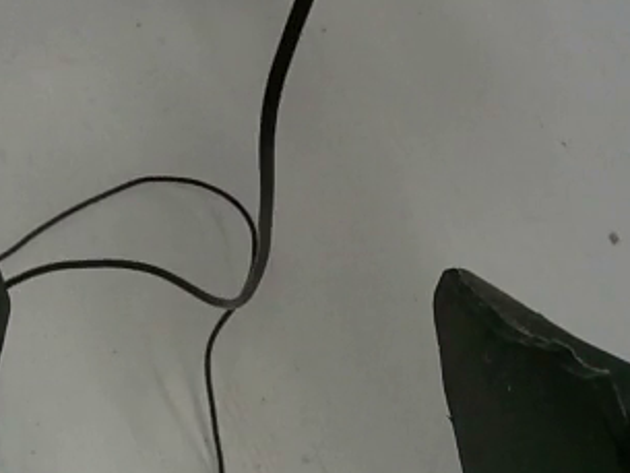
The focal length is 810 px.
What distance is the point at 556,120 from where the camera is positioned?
44.7cm

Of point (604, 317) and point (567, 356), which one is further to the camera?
point (604, 317)

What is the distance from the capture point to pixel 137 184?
385mm

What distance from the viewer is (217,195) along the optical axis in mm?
392

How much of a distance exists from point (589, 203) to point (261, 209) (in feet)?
0.570

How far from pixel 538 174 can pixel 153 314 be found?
0.212 m

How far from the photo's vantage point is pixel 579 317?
41.0 cm

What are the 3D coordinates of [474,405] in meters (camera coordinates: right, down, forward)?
(0.025, 0.027, 0.133)

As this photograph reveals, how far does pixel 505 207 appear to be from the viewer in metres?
0.422

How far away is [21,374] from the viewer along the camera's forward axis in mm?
345

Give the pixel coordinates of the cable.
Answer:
(294, 42)

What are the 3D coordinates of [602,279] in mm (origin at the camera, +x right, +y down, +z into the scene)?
(144, 21, 420)

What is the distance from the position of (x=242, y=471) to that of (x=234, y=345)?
0.055 metres

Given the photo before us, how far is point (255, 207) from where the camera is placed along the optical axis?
394 millimetres

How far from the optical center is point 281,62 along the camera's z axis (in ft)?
1.362

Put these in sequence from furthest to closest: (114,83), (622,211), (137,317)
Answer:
(622,211), (114,83), (137,317)

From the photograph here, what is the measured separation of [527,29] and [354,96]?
4.54 inches

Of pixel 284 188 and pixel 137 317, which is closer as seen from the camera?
pixel 137 317
